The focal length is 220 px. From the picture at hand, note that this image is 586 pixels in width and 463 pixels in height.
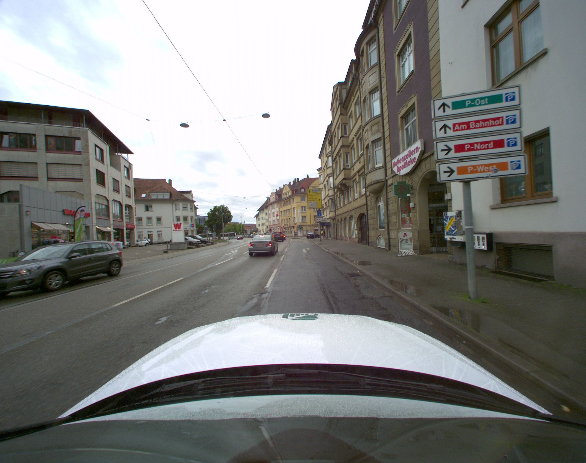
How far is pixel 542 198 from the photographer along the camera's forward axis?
5.09 meters

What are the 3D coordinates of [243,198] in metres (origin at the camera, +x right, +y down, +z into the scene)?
(-10.04, -5.98, 41.37)

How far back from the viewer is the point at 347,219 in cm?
2466

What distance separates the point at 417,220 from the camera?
1051 cm

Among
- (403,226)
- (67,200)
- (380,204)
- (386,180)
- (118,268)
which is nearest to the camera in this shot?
(118,268)

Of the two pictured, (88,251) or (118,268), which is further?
(118,268)

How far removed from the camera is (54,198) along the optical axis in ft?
63.6

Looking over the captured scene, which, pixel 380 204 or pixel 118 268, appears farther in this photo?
pixel 380 204

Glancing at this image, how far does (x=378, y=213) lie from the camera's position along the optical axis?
52.2 feet

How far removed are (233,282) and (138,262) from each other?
13.3 metres

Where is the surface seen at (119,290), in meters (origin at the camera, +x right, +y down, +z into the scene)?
(-5.05, 1.70, 6.22)

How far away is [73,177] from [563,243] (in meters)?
37.2

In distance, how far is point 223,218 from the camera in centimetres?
6668

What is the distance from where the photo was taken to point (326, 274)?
303 inches

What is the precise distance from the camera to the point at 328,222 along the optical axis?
120 feet

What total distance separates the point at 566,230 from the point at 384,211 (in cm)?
965

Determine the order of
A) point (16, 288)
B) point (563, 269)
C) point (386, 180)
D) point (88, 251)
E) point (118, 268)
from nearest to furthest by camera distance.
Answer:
point (563, 269) < point (16, 288) < point (88, 251) < point (118, 268) < point (386, 180)

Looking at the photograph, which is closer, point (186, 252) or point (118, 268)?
point (118, 268)

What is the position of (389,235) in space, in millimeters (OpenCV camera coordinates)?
(5685, 302, 13519)

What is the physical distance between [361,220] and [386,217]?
21.9ft

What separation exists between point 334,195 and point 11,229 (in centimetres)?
3134

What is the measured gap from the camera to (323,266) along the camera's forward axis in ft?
30.5

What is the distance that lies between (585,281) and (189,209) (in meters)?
63.8
